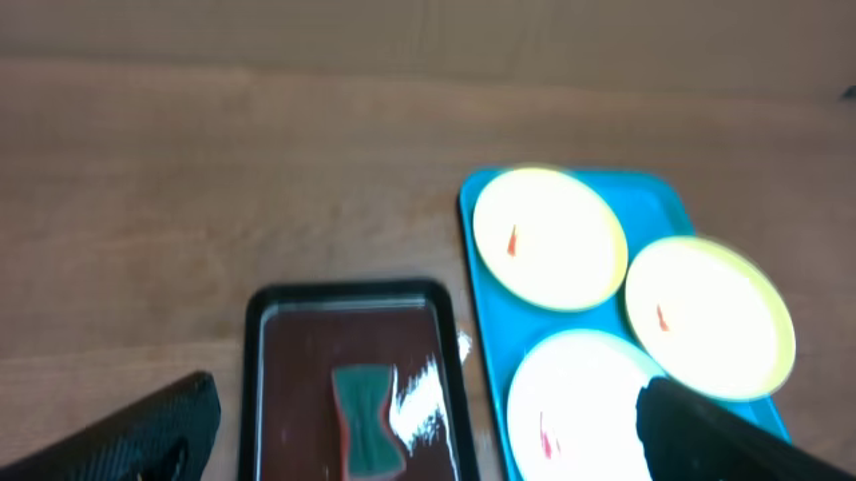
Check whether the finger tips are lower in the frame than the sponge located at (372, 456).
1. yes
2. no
2
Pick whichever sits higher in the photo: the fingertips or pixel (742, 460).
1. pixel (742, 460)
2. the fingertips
2
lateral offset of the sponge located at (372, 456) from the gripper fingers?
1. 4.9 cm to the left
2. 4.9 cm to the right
1
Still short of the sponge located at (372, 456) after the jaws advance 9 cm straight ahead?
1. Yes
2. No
1
